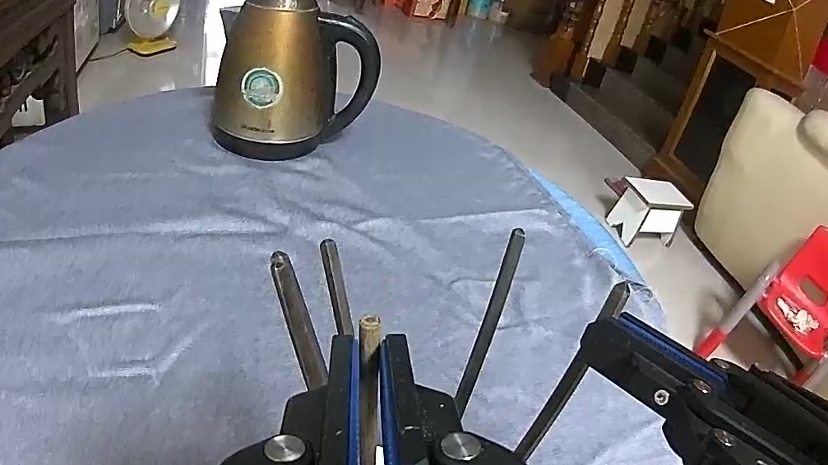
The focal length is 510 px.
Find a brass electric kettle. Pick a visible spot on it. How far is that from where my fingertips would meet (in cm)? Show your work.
Where the fingertips would meet: at (358, 350), depth: about 13.1 cm
Brass electric kettle: at (276, 87), depth: about 59.5 cm
Forward = object depth - fingertip depth = 59.5 - 13.1 = 46.4 cm
Right of the fingertips: about -10.1 cm
Down from the fingertips: about -19.5 cm
Distance = sqrt(forward^2 + right^2 + down^2) = sqrt(46.4^2 + (-10.1)^2 + (-19.5)^2) = 51.3 cm
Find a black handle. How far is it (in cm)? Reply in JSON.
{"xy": [340, 28], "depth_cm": 60.4}
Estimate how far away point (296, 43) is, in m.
0.585
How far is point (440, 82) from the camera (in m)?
2.818
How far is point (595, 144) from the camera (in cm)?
257.3
